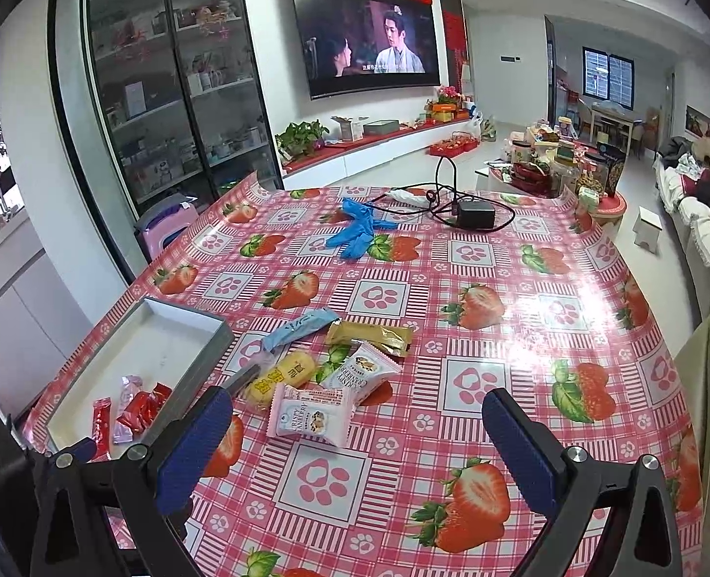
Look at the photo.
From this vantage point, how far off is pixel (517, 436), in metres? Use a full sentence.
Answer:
Pixel (517, 436) appears at a camera distance of 0.076 m.
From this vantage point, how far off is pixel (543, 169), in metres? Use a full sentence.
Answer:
Pixel (543, 169) appears at a camera distance of 1.034 m.
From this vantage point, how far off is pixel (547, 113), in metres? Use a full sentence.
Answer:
Pixel (547, 113) appears at a camera distance of 3.502 m.
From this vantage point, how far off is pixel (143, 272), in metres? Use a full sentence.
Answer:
Pixel (143, 272) appears at a camera distance of 0.432 m.
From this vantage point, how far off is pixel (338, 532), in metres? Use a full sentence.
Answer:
Pixel (338, 532) appears at a camera distance of 0.181 m.
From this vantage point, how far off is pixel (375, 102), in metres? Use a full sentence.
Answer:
Pixel (375, 102) appears at a camera distance of 2.379 m.
